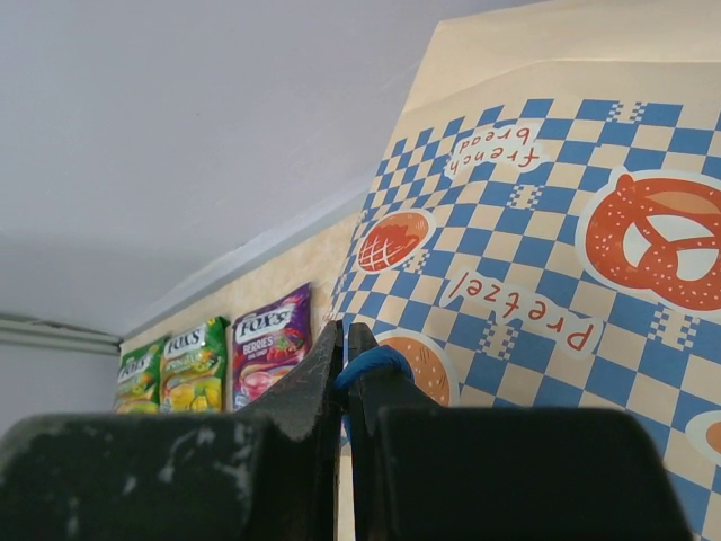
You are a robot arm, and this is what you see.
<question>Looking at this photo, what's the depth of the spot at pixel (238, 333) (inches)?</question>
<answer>21.4 inches or so.</answer>
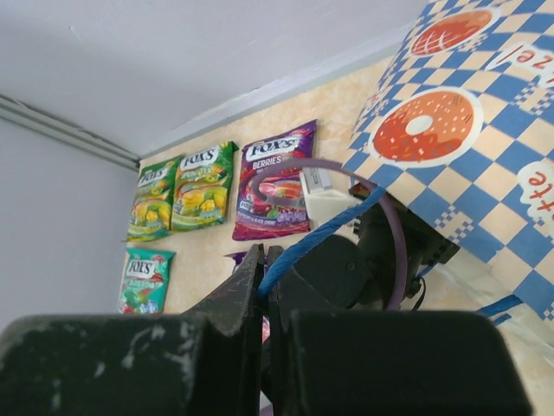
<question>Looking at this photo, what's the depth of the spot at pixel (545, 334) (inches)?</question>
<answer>11.1 inches or so.</answer>
